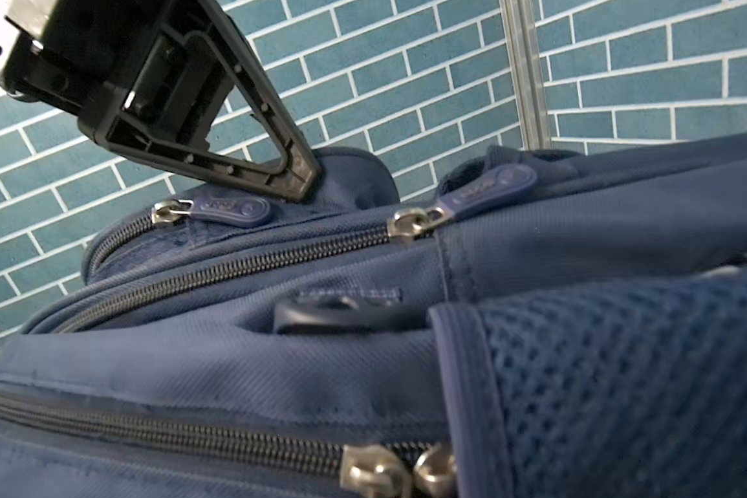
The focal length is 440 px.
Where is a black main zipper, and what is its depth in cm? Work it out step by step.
Position in the image: (374, 237)
Edges: (65, 321), (386, 228)
Size in the image = √((386 - 65)² + (321 - 228)²) = 334 px
Real size ≈ 11.1 cm
Depth = focal length × real size / size in the image = 440 × 11.1 / 334 = 14.6 cm
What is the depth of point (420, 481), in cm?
9.0
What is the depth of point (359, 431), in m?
0.097
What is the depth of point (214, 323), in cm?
11.9
